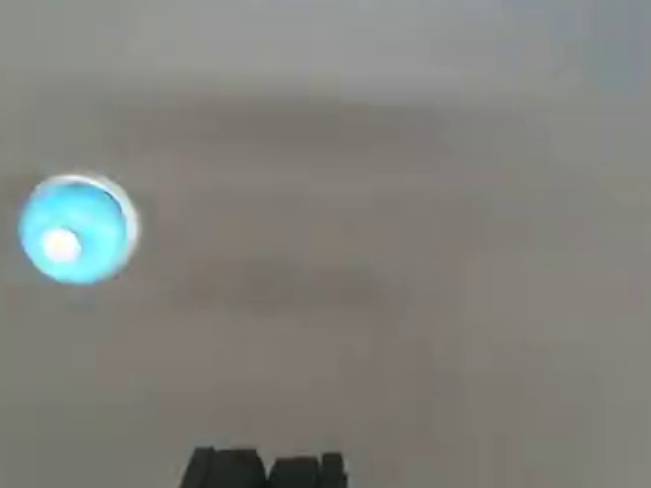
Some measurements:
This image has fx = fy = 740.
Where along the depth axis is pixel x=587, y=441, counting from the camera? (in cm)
47.9 cm
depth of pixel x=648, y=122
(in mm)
412 mm
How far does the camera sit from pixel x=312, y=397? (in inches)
18.4 in
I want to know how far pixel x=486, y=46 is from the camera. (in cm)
39.9 cm
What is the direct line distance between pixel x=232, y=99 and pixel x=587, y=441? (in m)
0.314 m
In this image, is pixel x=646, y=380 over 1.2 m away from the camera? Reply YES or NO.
NO
